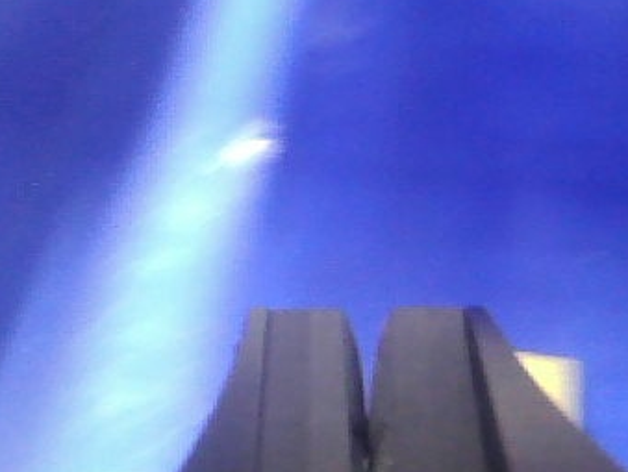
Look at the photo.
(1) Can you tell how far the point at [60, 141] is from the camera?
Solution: 18.8in
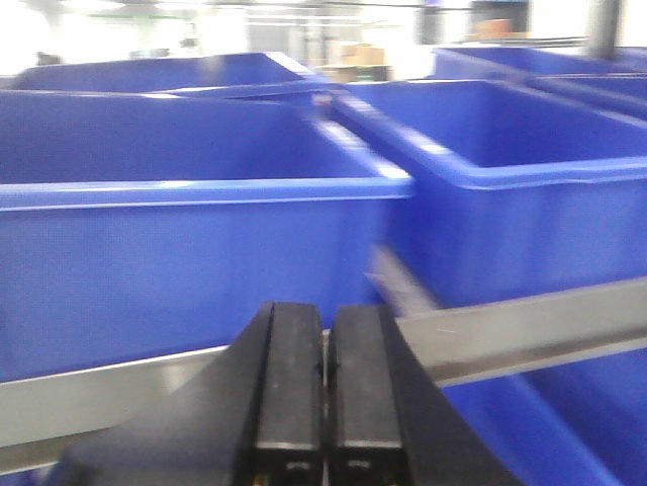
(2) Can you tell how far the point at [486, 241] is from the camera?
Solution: 20.0in
